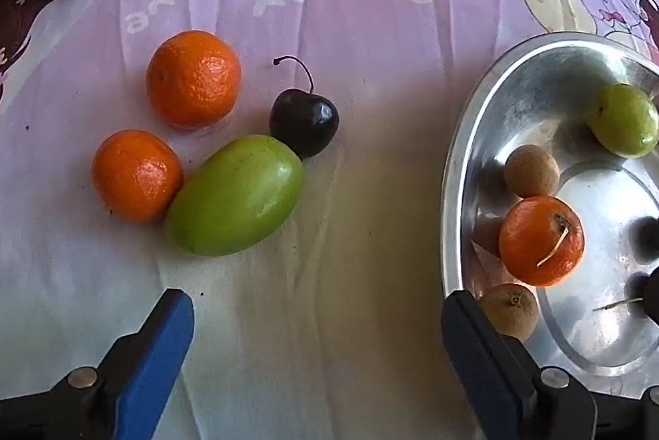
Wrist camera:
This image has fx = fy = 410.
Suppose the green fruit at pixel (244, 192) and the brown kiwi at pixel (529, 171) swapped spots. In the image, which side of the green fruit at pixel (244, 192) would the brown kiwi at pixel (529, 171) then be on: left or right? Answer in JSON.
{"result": "left"}

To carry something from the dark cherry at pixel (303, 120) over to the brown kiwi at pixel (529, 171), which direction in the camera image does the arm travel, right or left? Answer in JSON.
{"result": "right"}

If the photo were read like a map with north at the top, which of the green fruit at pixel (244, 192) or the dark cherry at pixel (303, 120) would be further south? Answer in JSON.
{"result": "the green fruit"}

